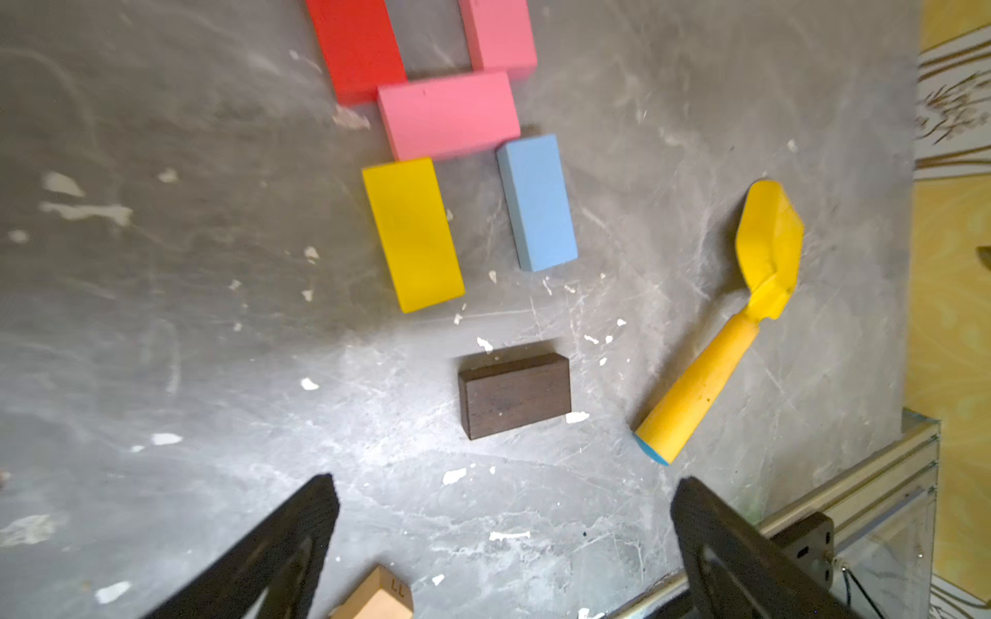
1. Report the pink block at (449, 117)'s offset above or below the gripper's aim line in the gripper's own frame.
Up 8.6cm.
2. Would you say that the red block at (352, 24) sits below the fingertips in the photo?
No.
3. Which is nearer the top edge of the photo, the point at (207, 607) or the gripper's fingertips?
The gripper's fingertips.
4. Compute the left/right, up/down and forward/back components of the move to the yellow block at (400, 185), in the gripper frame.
Left 4.2cm, then up 6.1cm, then forward 9.3cm.
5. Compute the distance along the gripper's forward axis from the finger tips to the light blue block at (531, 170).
~11.9cm.
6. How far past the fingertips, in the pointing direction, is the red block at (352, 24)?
~11.0cm.
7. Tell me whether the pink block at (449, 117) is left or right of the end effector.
Left.
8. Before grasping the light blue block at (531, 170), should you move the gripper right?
Yes.
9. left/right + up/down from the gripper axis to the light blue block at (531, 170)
Right 1.7cm, then up 6.3cm.
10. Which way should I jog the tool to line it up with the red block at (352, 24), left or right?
Left.
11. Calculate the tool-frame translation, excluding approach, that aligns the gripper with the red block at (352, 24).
Left 5.9cm, then up 11.8cm.
